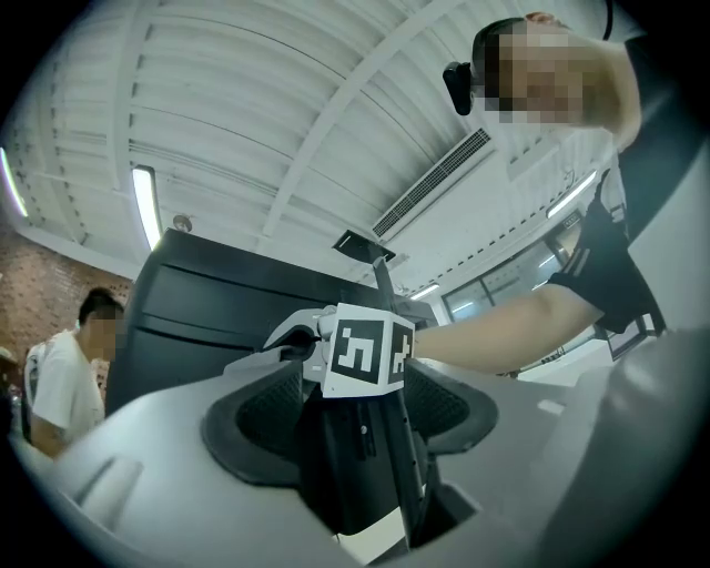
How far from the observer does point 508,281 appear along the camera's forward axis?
2754 millimetres

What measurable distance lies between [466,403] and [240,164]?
1.780m

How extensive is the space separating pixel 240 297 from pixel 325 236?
1.778m

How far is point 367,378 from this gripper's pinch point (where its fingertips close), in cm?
2.7

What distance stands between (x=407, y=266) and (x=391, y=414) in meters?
2.879

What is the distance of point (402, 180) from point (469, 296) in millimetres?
3128

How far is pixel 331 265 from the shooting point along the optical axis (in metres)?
2.503

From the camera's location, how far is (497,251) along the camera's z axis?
8.868 ft

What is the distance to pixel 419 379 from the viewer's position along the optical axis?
73mm

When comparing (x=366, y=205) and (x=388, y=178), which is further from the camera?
(x=366, y=205)

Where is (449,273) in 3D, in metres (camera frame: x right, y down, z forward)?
(2.123, -0.159, 3.431)

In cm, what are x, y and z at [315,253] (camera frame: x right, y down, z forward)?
(-52.4, -37.0, 223.1)

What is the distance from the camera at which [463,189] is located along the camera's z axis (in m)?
1.289

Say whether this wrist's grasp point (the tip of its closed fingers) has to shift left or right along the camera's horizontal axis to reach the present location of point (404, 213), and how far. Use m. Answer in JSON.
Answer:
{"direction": "right", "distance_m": 0.469}

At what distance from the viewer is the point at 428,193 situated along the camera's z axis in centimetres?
131.5

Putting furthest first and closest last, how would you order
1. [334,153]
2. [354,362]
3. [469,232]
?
[469,232]
[334,153]
[354,362]

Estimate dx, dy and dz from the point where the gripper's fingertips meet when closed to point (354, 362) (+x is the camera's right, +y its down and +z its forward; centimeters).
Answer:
(-0.8, 1.6, 2.4)

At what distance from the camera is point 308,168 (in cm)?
127.5

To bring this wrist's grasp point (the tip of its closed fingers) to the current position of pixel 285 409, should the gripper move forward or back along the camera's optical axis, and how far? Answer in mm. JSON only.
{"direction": "back", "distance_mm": 43}

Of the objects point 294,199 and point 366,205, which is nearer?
point 294,199

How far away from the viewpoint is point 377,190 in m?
1.569

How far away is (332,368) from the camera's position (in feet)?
0.474

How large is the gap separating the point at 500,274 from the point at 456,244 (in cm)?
147.6

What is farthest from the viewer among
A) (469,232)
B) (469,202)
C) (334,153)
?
(469,232)

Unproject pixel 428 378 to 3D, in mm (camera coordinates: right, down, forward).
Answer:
(33, 44, 65)

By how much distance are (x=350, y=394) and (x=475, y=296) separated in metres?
4.125
